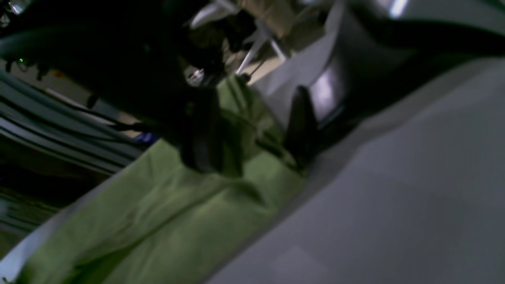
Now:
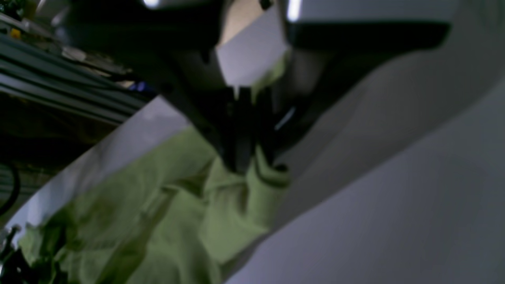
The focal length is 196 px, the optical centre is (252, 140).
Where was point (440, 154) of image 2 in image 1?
out of view
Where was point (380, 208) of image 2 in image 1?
out of view
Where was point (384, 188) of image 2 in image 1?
out of view
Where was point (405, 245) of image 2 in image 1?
out of view
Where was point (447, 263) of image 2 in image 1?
out of view
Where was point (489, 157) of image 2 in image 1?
out of view
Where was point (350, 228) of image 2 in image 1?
out of view
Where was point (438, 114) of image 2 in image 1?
out of view
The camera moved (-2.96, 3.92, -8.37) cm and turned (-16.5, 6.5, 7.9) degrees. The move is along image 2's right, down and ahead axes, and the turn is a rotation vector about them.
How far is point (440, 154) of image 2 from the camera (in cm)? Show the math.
Same point in image 1: out of view, so can't triangulate
Estimated depth ≈ 12.3 cm
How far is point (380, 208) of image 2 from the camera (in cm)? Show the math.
Same point in image 1: out of view, so can't triangulate
Estimated depth ≈ 13.0 cm
